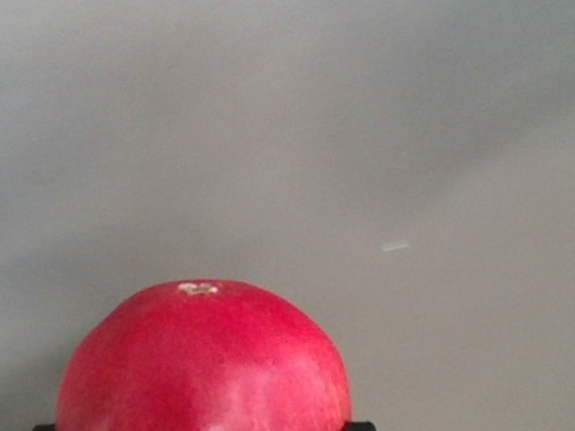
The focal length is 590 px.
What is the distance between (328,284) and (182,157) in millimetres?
109

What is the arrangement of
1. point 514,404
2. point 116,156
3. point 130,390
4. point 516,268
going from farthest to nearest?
point 514,404 → point 516,268 → point 116,156 → point 130,390

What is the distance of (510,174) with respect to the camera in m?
0.321

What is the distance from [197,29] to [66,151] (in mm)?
88

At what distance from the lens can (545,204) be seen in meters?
0.331

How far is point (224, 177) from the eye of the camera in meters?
0.302

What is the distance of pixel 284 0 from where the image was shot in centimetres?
27.1

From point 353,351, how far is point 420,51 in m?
0.175

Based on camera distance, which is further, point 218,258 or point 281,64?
point 218,258

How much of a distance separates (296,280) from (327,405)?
0.626 feet

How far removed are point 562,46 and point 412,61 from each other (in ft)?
0.242

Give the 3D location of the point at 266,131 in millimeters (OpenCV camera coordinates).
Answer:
(-11, -42, 295)

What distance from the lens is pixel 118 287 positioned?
319 mm

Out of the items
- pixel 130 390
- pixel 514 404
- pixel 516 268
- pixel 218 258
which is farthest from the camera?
pixel 514 404

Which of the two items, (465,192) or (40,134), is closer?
(40,134)

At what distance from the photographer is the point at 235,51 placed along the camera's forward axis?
277 mm

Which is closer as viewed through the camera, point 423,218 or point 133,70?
point 133,70

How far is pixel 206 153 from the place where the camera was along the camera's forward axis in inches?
11.62

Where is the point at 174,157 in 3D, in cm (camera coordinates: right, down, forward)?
(-5.7, -2.9, 29.4)

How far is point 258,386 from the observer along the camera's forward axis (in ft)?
0.423

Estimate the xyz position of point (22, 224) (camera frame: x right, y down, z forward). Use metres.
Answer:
(-0.138, 0.005, 0.297)

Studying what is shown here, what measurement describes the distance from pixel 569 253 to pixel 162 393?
0.953 feet

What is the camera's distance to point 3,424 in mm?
346
